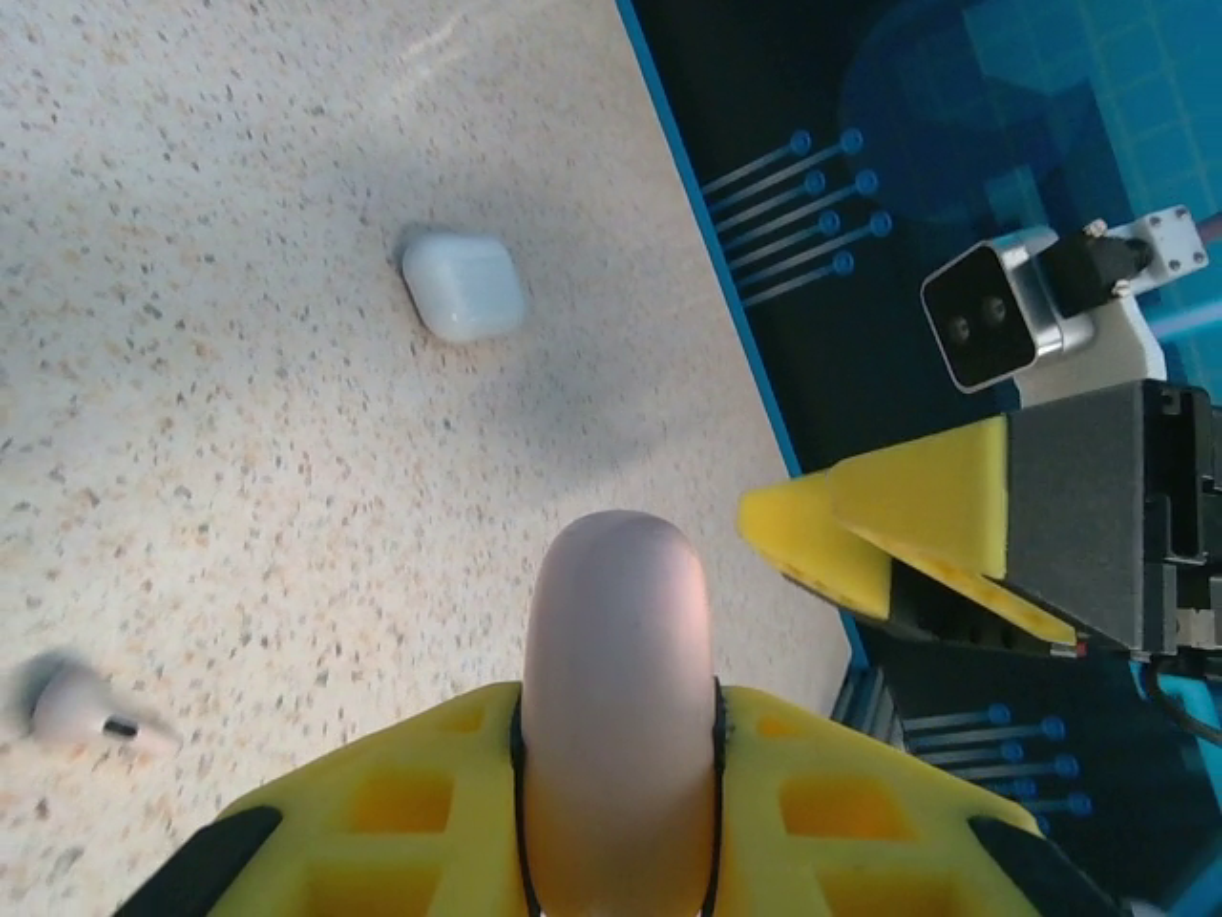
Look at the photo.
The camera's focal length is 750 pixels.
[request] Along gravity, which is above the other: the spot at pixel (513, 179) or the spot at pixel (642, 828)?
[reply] It's the spot at pixel (642, 828).
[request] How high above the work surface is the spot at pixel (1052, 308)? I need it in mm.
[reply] It's 206 mm up.
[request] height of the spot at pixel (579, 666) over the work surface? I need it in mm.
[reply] It's 150 mm up.
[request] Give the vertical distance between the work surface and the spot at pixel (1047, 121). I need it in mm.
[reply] Its height is 263 mm.
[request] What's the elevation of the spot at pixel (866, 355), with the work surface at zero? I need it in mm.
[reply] It's 82 mm up.
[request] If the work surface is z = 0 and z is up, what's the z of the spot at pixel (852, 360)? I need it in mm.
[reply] Its height is 69 mm.
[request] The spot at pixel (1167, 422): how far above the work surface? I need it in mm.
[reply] Its height is 218 mm.
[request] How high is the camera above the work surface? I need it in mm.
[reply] It's 194 mm up.
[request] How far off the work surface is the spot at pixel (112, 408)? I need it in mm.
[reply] It's 0 mm up.
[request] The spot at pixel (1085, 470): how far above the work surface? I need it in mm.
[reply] Its height is 199 mm.
